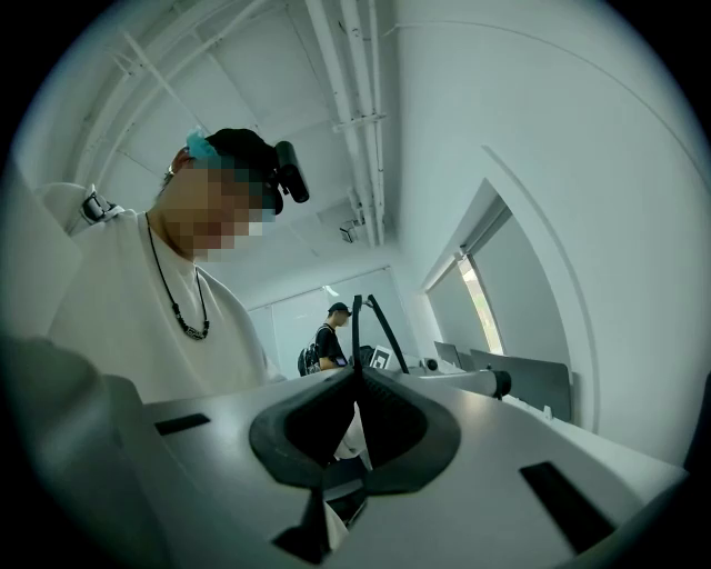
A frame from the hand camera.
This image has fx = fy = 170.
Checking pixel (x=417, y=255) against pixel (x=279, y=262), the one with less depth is pixel (x=417, y=255).
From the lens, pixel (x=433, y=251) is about 4.5 feet away.
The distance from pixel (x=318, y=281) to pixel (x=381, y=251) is 3.7 feet.
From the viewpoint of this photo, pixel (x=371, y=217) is 6.8 feet away.
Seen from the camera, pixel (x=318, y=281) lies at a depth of 8.6 feet.
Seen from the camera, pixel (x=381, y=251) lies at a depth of 8.6 feet.
